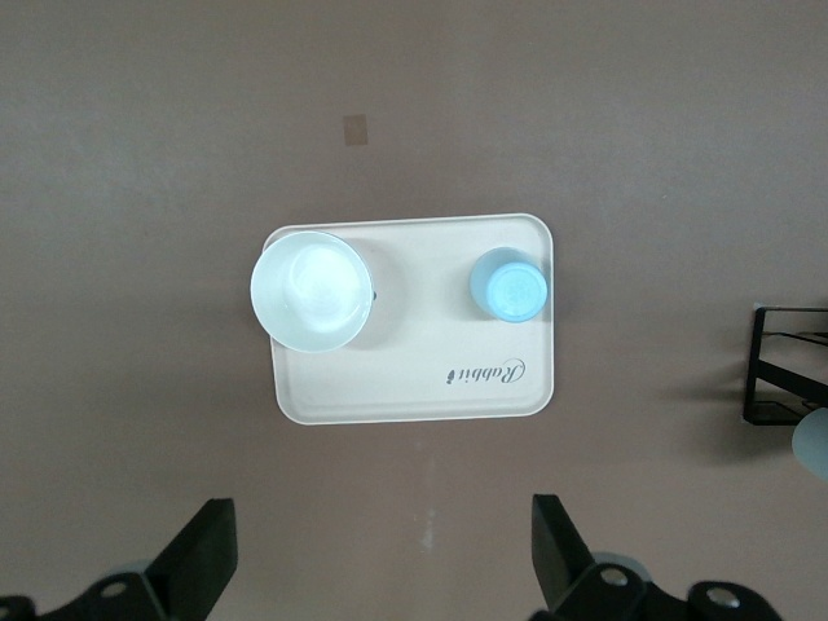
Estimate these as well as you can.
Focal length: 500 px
the white bowl width, estimated: 117 millimeters.
